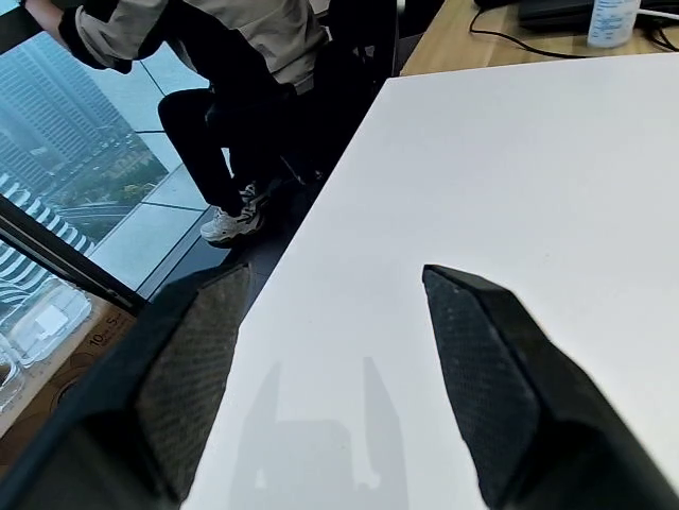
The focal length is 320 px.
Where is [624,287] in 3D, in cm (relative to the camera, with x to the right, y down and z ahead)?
(15.6, 1.3, 17.6)

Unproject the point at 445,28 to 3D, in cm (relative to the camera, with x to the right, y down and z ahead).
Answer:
(16.5, -36.3, 49.6)

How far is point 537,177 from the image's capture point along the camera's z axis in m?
0.241

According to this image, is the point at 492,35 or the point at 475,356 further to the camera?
the point at 492,35

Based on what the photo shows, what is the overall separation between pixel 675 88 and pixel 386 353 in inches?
12.70

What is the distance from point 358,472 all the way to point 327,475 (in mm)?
16

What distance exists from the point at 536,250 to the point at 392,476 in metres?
0.158

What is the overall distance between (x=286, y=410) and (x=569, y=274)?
7.27 inches

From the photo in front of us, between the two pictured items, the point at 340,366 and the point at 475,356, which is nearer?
the point at 475,356

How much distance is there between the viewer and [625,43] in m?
0.325

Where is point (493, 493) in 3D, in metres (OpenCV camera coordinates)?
(0.030, 0.044, 0.062)

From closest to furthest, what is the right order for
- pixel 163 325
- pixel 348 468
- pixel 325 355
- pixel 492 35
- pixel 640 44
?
pixel 163 325, pixel 348 468, pixel 325 355, pixel 640 44, pixel 492 35

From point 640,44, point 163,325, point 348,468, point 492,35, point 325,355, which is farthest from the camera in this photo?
point 492,35

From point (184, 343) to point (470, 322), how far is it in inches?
2.31

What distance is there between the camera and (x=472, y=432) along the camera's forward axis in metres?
0.070

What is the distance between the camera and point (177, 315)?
63 mm

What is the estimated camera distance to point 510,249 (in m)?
0.211

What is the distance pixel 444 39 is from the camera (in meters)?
0.471

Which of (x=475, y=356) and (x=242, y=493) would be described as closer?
(x=475, y=356)

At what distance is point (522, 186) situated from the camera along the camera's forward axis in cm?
24.0

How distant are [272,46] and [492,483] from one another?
1.014 metres

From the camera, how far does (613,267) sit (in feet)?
0.604

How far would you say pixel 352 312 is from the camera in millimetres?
218
